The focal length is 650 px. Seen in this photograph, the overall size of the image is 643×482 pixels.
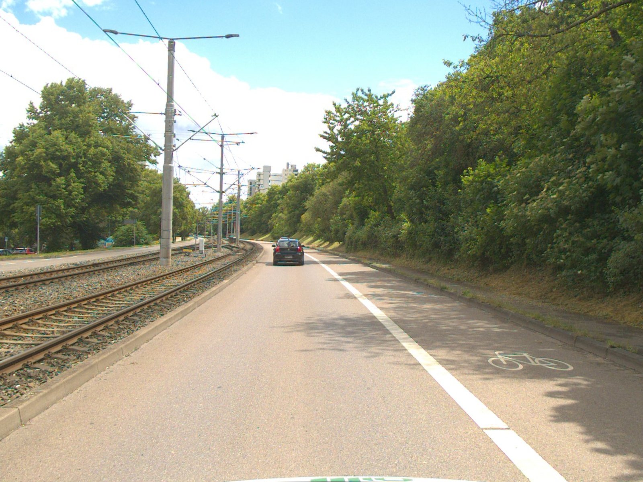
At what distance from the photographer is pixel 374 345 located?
959 centimetres

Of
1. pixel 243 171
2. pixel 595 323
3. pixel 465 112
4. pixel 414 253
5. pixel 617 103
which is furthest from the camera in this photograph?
pixel 243 171

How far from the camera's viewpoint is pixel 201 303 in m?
14.5

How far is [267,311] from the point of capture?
1361 cm

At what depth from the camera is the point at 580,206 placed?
1432cm

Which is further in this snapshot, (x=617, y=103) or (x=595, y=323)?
(x=617, y=103)

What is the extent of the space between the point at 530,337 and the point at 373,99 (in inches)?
1371

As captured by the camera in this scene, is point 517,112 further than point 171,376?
Yes

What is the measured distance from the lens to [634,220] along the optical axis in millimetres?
11336

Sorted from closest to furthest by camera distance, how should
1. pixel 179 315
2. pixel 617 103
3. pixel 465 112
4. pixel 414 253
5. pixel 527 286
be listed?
pixel 179 315
pixel 617 103
pixel 527 286
pixel 465 112
pixel 414 253

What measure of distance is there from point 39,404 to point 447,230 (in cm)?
2173

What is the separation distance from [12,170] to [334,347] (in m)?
48.5

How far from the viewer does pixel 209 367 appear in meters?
7.71

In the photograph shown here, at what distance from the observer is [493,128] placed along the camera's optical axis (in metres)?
21.6

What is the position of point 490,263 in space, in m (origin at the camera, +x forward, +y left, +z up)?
(21.22, -5.52, -0.71)

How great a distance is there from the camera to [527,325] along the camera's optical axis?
11807mm

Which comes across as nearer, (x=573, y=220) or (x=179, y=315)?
(x=179, y=315)

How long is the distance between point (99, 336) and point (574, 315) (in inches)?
335

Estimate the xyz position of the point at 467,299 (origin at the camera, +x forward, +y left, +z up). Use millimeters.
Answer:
(16038, -3628, -1371)

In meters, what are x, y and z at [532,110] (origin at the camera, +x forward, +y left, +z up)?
(18.17, -5.93, 3.49)

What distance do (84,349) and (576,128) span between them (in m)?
11.7

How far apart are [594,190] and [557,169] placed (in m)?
2.33

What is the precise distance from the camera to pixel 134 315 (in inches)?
512
